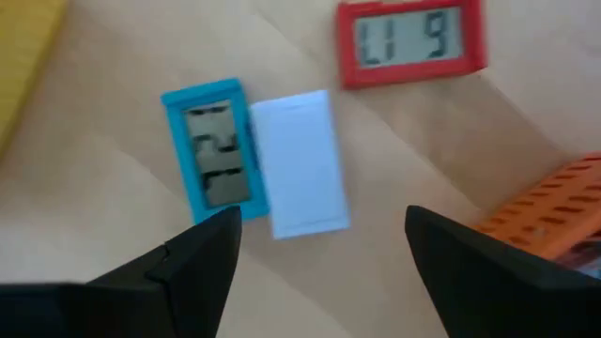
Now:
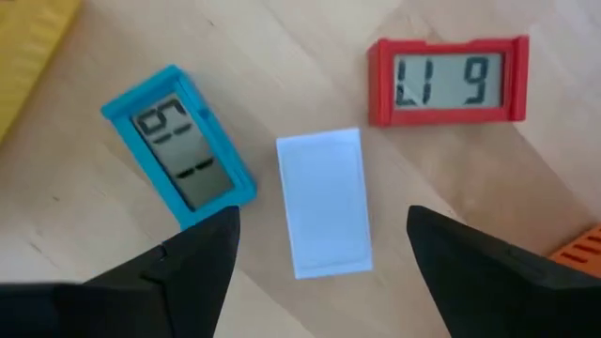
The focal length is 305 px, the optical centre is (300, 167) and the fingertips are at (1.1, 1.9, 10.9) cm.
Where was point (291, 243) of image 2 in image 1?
[271, 204]
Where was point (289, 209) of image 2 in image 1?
[267, 171]
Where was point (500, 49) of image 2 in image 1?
[456, 2]
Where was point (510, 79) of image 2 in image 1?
[469, 29]
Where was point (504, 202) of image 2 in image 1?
[480, 152]
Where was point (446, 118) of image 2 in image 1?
[412, 73]
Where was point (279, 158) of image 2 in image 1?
[255, 122]
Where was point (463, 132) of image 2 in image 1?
[431, 87]
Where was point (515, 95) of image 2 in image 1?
[476, 44]
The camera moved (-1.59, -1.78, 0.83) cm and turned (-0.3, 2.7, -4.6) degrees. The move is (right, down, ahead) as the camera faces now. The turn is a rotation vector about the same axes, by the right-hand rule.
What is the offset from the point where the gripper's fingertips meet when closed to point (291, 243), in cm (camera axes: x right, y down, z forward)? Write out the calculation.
Match in image 1: (271, 204)
Lens distortion: small
With the camera's turn undone = (271, 204) rotated by (0.3, -2.7, 4.6) degrees = (254, 200)
Disparity in y = 200 - 243 = -43 px
Pixels from centre = 200 - 167 = 33 px
Depth = (focal length * move down - pixels from centre * move ahead) / disparity = (305 * (-1.78) - 33 * 0.83) / (-43) = (-542.9 - 27.39) / (-43) = -570.29 / (-43) = 13.3 cm
Right of the camera = (x - centre x) * depth / focal length = (291 - 300) * 13.3 / 305 = -0.4 cm
Down from the camera = (y - centre y) * depth / focal length = (243 - 167) * 13.3 / 305 = 3.3 cm
From the fingertips = (right, down, depth) - fingertips = (-0.4, 3.3, 13.3) - (1.1, 1.9, 10.9) = (-1.5, 1.4, 2.4) cm
Would closing now pinch that exact spot? no
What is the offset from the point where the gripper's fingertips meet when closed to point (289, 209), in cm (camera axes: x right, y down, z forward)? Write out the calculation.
Match in image 1: (267, 171)
Lens distortion: small
With the camera's turn undone = (267, 171) rotated by (0.3, -2.7, 4.6) degrees = (252, 166)
Disparity in y = 166 - 209 = -43 px
Pixels from centre = 166 - 167 = -1 px
Depth = (focal length * move down - pixels from centre * move ahead) / disparity = (305 * (-1.78) - (-1) * 0.83) / (-43) = (-542.9 - (-0.83)) / (-43) = -542.07 / (-43) = 12.6 cm
Right of the camera = (x - centre x) * depth / focal length = (289 - 300) * 12.6 / 305 = -0.5 cm
Down from the camera = (y - centre y) * depth / focal length = (209 - 167) * 12.6 / 305 = 1.7 cm
From the fingertips = (right, down, depth) - fingertips = (-0.5, 1.7, 12.6) - (1.1, 1.9, 10.9) = (-1.6, -0.2, 1.7) cm
Would closing now pinch that exact spot? no
